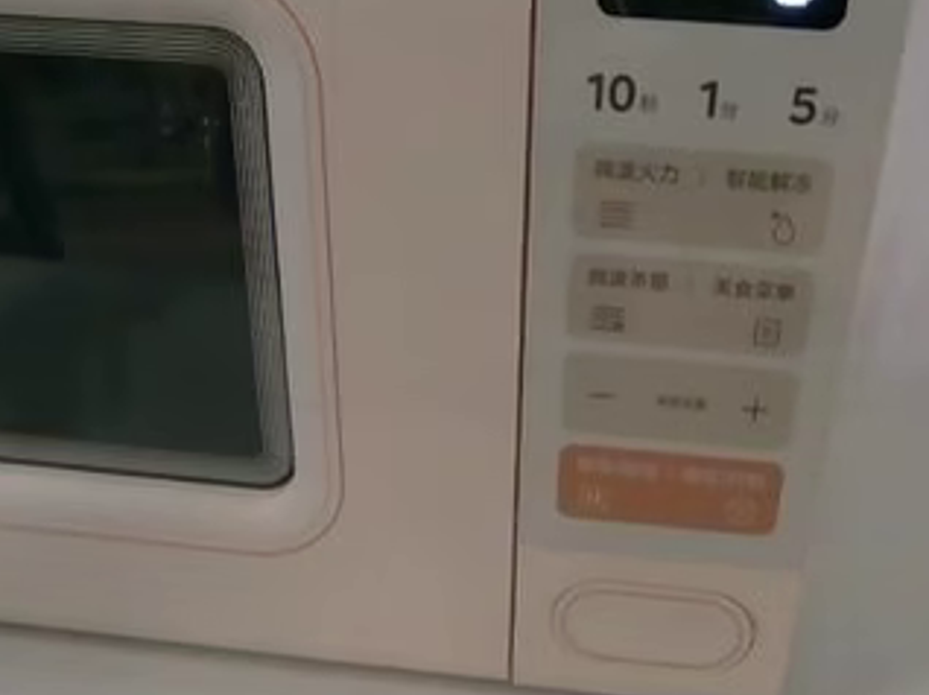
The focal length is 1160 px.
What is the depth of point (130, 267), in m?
0.299
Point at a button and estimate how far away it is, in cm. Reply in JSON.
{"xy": [626, 623], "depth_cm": 33.1}
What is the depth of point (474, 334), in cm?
29.0
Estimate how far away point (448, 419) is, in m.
0.304
